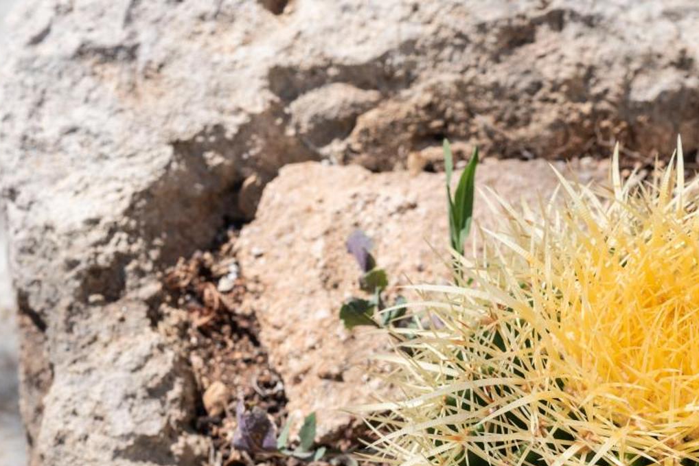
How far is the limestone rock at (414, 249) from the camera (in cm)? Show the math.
Edges: (550, 164), (321, 437)
True span ≈ 18.3 cm
Span in pixels = √((550 − 321)² + (437 − 164)²) = 356 px
Focal length ≈ 2810 px
Depth = focal length × true span ÷ span in pixels = 2810 × 18.3 ÷ 356 = 144.4 cm
